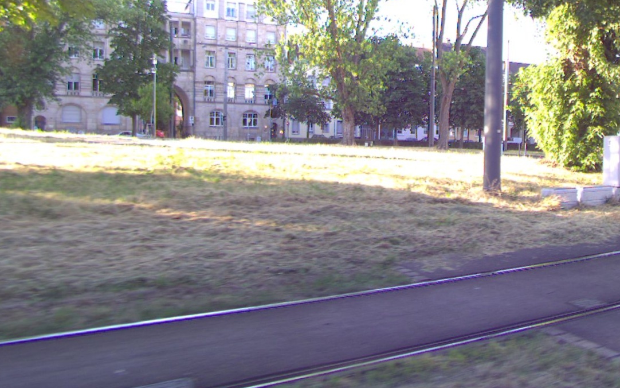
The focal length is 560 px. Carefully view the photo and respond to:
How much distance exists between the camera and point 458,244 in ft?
23.5

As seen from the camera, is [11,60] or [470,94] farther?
[470,94]

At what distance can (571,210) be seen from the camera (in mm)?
9425

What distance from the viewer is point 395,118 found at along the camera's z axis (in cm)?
6403

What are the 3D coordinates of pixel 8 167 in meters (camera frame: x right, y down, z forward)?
(-5.60, -0.52, 11.49)

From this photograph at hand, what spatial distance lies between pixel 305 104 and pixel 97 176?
205 ft

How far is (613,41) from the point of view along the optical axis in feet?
46.0

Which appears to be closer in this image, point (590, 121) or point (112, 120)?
point (590, 121)

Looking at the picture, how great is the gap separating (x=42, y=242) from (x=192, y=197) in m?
2.54

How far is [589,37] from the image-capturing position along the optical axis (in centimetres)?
1365

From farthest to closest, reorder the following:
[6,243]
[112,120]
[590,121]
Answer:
[112,120] → [590,121] → [6,243]

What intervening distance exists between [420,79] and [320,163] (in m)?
52.7

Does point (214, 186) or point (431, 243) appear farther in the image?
point (214, 186)

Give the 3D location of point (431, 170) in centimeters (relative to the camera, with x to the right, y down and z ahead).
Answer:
(282, -51, 1280)

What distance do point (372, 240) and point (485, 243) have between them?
4.95 ft

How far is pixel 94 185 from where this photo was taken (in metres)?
9.84

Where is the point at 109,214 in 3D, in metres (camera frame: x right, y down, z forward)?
(-2.51, 0.23, 7.63)

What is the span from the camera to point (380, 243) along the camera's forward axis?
22.7 feet

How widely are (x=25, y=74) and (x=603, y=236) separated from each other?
173 ft

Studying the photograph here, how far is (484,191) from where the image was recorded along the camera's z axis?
10871mm

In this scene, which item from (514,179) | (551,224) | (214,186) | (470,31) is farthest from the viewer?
(470,31)

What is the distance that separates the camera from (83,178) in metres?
10.5

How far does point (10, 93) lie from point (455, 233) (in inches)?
2066
